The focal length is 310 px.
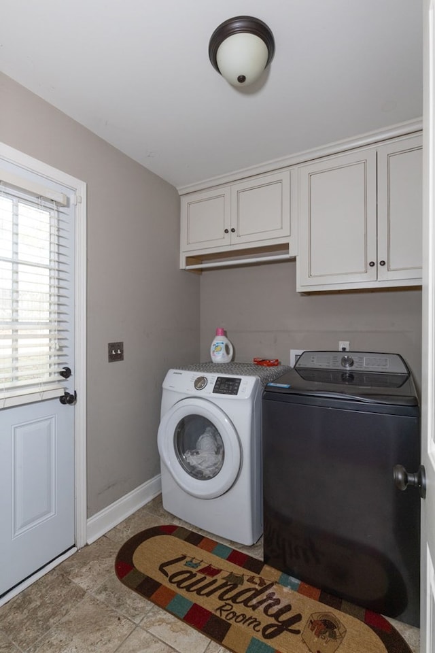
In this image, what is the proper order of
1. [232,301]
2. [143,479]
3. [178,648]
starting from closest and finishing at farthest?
[178,648] → [143,479] → [232,301]

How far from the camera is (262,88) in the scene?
1.48 meters

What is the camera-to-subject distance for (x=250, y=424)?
1.69m

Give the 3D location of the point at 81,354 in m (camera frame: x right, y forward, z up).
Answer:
(-0.76, 1.75, -0.16)

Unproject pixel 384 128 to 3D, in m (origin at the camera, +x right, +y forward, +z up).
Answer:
(0.94, 1.76, 1.12)

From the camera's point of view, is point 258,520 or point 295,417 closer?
point 295,417

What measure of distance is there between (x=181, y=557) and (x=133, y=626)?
41 cm

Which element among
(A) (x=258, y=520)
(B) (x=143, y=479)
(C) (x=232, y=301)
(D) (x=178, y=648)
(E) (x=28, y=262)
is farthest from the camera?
(C) (x=232, y=301)

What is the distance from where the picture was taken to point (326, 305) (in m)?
2.27

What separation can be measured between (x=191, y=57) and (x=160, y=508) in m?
2.55

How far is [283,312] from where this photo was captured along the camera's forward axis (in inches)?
95.7

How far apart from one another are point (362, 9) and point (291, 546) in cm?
225

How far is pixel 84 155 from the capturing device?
178cm

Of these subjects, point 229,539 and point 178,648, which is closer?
point 178,648

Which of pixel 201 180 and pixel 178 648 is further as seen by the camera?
pixel 201 180

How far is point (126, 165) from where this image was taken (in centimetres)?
206

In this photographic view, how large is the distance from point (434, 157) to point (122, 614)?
1.95 m

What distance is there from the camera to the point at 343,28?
1191mm

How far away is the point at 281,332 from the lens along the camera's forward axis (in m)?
2.43

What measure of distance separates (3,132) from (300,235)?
166 cm

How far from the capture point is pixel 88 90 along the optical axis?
151 centimetres

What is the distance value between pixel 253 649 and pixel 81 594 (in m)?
0.81

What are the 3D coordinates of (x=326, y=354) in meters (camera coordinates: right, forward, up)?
(0.73, 2.09, -0.19)
